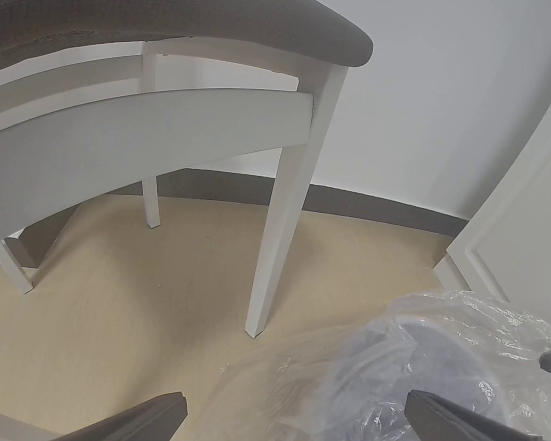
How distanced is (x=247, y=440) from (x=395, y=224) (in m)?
0.795

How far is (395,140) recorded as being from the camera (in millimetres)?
633

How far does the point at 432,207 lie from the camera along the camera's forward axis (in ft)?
2.569

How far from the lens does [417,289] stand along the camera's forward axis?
59.0cm

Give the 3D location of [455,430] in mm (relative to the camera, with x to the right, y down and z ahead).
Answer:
(53, 58, 42)

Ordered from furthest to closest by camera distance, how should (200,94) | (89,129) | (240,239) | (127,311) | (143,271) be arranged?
(240,239), (143,271), (127,311), (200,94), (89,129)

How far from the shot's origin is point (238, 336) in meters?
0.399

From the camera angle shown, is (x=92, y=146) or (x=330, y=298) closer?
(x=92, y=146)

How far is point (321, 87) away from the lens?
17.0 cm

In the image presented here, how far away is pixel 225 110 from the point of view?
125 millimetres

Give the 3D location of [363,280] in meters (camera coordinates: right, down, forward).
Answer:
(0.221, 0.145, 0.575)

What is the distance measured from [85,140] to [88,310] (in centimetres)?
45.4

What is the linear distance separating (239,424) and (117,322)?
279 mm

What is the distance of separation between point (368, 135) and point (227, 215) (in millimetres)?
434

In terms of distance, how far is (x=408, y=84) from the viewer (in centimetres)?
53.9

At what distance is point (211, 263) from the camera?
52.2cm

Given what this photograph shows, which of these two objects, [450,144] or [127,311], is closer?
[127,311]

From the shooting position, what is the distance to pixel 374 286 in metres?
0.567

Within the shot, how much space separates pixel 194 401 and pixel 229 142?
14.36 inches

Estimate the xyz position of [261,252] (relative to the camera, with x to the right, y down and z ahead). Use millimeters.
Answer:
(-17, 37, 292)

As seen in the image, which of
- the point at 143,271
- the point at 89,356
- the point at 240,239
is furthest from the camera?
the point at 240,239

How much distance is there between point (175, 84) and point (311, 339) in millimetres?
617

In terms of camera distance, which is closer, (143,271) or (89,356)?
(89,356)
